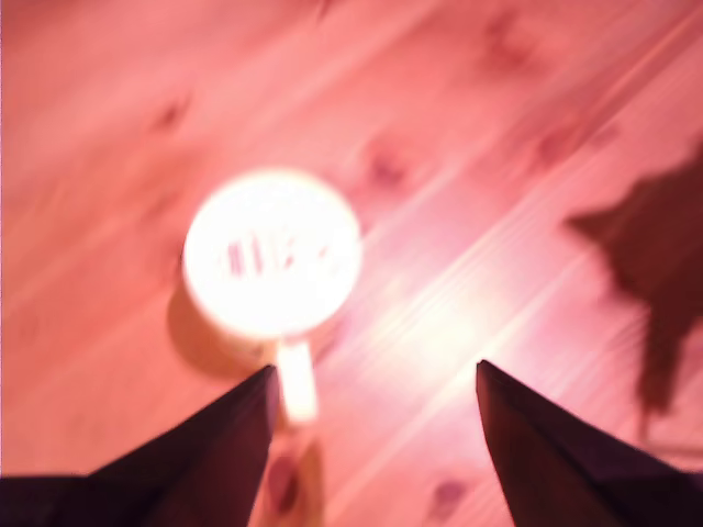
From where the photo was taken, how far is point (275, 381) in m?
0.122

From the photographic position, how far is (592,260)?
11.96 inches

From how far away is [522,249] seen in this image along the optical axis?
302mm

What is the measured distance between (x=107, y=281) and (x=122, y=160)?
2.92 inches

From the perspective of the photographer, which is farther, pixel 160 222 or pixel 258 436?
pixel 160 222

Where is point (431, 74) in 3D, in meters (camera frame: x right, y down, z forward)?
(0.045, -0.135, 0.336)

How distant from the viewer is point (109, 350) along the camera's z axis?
0.857 ft

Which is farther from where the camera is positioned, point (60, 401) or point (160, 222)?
point (160, 222)

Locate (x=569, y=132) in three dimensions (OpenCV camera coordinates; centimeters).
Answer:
(13.6, -9.4, 33.1)

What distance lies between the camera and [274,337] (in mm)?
196

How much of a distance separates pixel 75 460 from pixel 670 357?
325 mm

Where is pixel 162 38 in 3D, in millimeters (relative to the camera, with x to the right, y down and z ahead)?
(-130, -152, 322)

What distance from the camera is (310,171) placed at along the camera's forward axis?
0.999 feet

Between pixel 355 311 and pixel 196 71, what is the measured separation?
0.185 m

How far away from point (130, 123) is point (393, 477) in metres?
0.254

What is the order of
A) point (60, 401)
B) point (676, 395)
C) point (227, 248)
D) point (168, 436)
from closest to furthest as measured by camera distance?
point (168, 436), point (227, 248), point (60, 401), point (676, 395)

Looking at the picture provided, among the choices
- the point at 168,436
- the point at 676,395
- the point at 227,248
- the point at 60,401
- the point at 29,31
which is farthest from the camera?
the point at 29,31

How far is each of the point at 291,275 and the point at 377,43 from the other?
213 mm

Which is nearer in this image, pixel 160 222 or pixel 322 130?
pixel 160 222

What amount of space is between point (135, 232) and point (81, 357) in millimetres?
73

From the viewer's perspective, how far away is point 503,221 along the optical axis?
30.7cm

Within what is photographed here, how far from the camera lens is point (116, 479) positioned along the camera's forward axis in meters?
0.067

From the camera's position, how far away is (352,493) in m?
0.253
